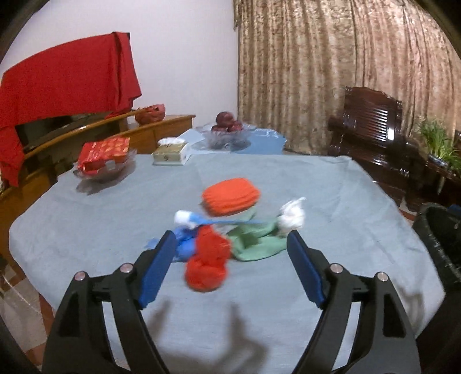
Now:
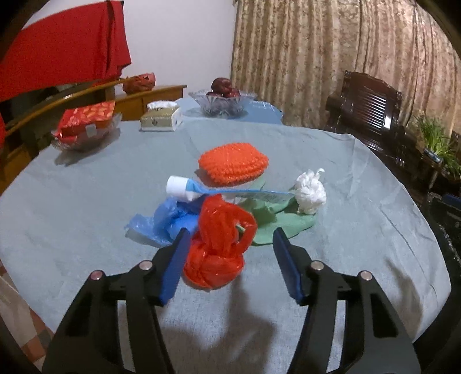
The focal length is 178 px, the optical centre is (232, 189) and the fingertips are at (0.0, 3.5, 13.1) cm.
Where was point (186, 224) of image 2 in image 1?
[190, 245]
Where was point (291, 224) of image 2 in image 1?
[272, 245]
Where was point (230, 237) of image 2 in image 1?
[213, 253]
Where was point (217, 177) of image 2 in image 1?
[216, 209]
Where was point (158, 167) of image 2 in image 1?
[169, 199]
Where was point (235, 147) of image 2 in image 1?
[232, 182]
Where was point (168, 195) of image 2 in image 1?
[176, 224]
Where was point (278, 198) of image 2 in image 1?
[262, 224]
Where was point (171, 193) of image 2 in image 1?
[178, 223]
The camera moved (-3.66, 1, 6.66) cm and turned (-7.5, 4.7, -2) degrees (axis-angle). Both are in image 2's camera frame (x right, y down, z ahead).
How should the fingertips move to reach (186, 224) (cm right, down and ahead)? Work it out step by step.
Match in image 1: (190, 245)
Lens distortion: too large to triangulate
Depth: about 17.6 cm
Right of the camera: about -4.7 cm
Down from the camera: about 3.6 cm
Offset = (right, down, depth) - fingertips = (-4.7, 3.6, 17.6) - (0.0, 3.5, 13.1) = (-4.7, 0.1, 4.5) cm
Between the fingers? no
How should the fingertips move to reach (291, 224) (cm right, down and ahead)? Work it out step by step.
Match in image 1: (272, 245)
Lens distortion: small
Corrected for the turn = (272, 245) rotated by (7.5, -4.7, 2) degrees = (254, 221)
Disparity in x = 254 - 291 = -37 px
Pixels from centre = 254 - 232 = 22 px
Depth = (focal length * move right - pixels from centre * move ahead) / disparity = (178 * (-3.66) - 22 * 6.66) / (-37) = (-651.48 - 146.52) / (-37) = -798 / (-37) = 21.6 cm
Right of the camera: about 7.6 cm
Down from the camera: about 4.6 cm
Offset = (right, down, depth) - fingertips = (7.6, 4.6, 21.6) - (0.0, 3.5, 13.1) = (7.6, 1.1, 8.5) cm
Between the fingers? no
